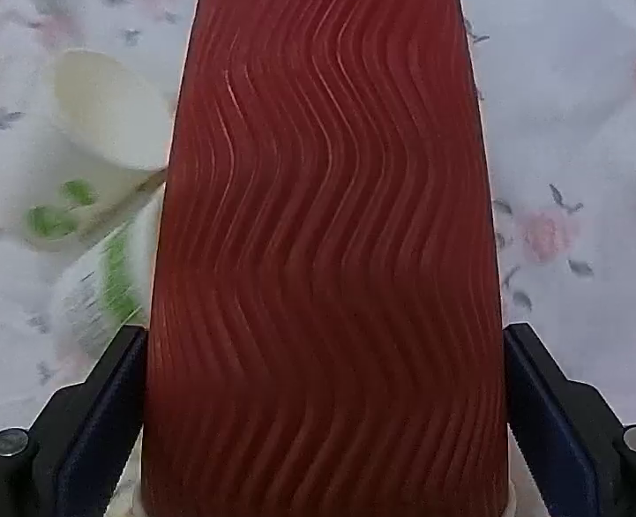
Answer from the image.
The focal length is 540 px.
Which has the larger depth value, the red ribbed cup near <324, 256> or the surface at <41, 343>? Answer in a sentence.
Seen from the camera, of the red ribbed cup near <324, 256> and the surface at <41, 343> the further one is the surface at <41, 343>.
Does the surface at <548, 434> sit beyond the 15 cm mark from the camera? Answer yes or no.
no
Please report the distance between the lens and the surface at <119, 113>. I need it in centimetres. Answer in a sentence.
In camera coordinates, the surface at <119, 113> has a depth of 21.9 cm.
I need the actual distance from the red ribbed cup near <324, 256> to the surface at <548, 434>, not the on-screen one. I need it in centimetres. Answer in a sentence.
In the real scene, the red ribbed cup near <324, 256> and the surface at <548, 434> are separated by 5.2 cm, point to point.
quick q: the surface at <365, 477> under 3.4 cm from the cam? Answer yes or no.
no
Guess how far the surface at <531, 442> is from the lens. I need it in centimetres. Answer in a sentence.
The camera sees the surface at <531, 442> at a depth of 9.5 cm.
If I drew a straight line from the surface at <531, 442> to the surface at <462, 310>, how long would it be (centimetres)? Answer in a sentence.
Between the surface at <531, 442> and the surface at <462, 310>, the distance is 3.2 cm.
